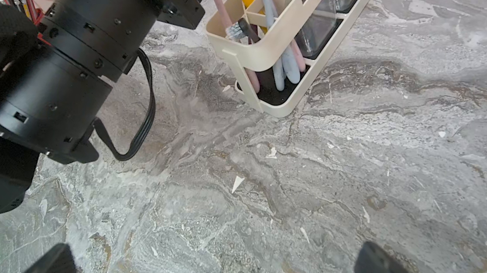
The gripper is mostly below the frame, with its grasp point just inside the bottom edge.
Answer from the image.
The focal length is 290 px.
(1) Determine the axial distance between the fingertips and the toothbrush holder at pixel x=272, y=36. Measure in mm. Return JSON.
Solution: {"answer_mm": 210}
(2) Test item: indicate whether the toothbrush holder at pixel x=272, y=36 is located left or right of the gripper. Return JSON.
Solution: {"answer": "right"}
